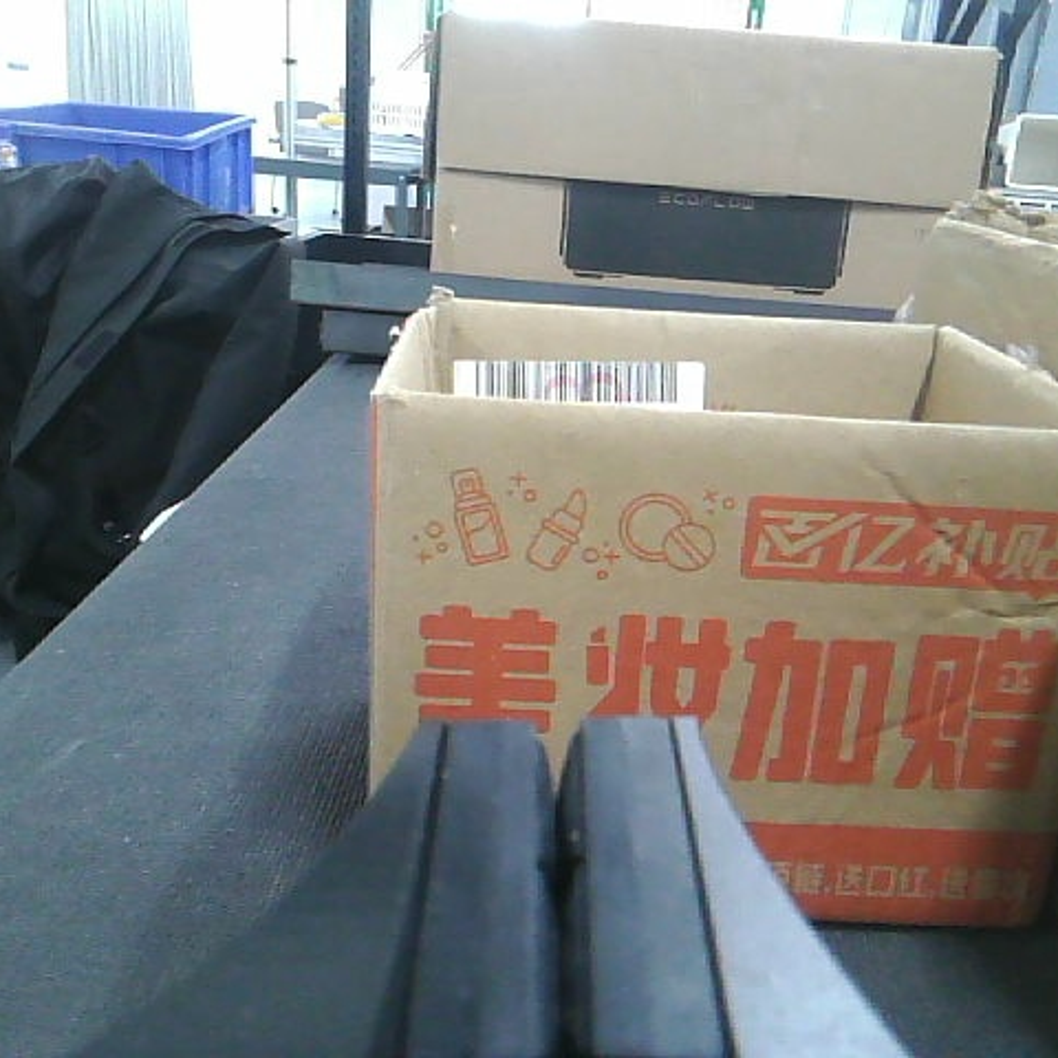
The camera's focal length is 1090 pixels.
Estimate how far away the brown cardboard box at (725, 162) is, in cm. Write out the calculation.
Actual size ≈ 48.0 cm
Edge pixels: (434, 142), (977, 181)
Apparent size = √((977 − 434)² + (181 − 142)²) = 544 px
Depth = focal length × actual size / apparent size = 1090 × 48.0 / 544 = 96.2 cm
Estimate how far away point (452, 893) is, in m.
0.077
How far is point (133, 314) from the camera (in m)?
1.126
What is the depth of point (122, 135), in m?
1.552
